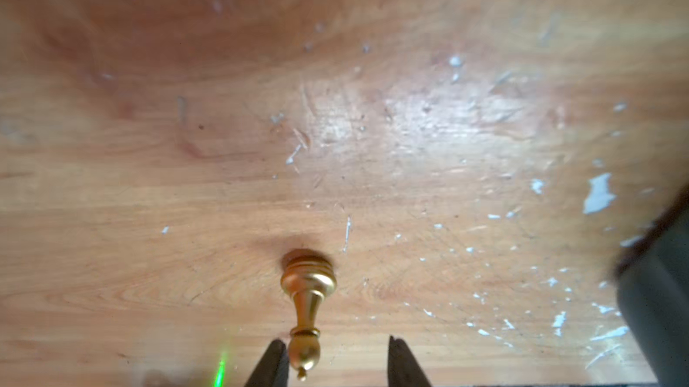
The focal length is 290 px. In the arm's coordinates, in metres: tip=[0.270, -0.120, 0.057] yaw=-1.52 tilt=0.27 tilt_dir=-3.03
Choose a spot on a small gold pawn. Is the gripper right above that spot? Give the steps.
Small gold pawn: at (308, 280)
Spot straight below the gripper: (330, 240)
Gap right in the picture: about -0.011 m
Gap up in the picture: about -0.017 m
Picture right, in the arm's axes = (cos(yaw), sin(yaw)) = (cos(-1.52), sin(-1.52)) = (0.051, -0.999)
Picture up, in the arm's axes = (-sin(yaw), cos(yaw)) = (0.999, 0.051)
Move = gap right * picture right + gap up * picture up = -0.011 * (0.051, -0.999) + (-0.017) * (0.999, 0.051) = (-0.018, 0.010) m
Target = tip + move = (0.270, -0.120) + (-0.018, 0.010) = (0.252, -0.110) m
Length of the move = sqrt((-0.018)^2 + 0.010^2) = 0.021 m
Lined up (within 0.02 m)? 0.021 >= 0.02, so no
